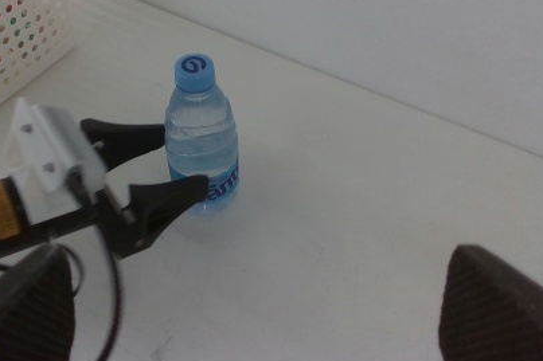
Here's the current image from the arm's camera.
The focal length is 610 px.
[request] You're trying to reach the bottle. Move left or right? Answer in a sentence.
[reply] To bring the tool in line with the bottle, nudge it left.
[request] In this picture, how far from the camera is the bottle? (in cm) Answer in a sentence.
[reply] The bottle is at a depth of 49.9 cm.
